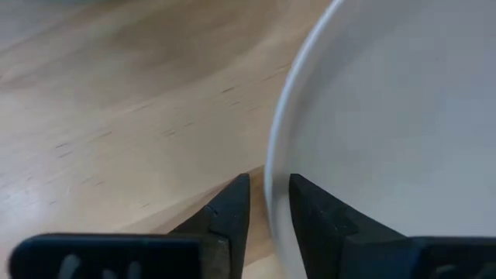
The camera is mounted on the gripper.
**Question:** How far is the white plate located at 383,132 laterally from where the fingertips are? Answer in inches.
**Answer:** 1.8 in right

